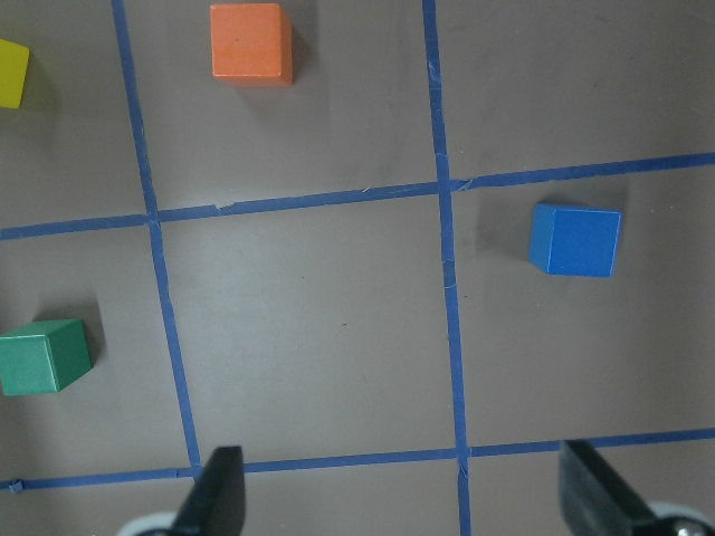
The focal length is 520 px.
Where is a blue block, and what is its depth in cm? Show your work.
Position in the image: (574, 239)
Edges: (531, 236), (615, 244)
Size in pixels = sqrt((615 - 531)**2 + (244 - 236)**2) = 84 px
Actual size ~ 6.2 cm
Distance from the camera = focal length * actual size / size in pixels = 520 * 6.2 / 84 = 38.4 cm
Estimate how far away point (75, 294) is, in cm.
45.5
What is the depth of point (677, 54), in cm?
39.5
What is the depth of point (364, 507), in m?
0.483
